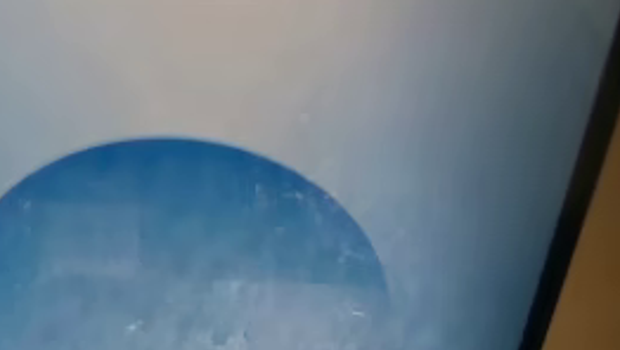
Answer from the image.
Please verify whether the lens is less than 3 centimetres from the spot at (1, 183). no
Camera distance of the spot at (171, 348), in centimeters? roughly 7.6 centimetres
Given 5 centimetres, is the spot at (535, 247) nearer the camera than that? no
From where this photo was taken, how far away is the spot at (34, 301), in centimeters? roughly 7.2 centimetres
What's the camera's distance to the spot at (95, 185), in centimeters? roughly 6.7 centimetres
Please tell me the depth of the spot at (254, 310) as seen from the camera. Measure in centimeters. roughly 7.5 centimetres
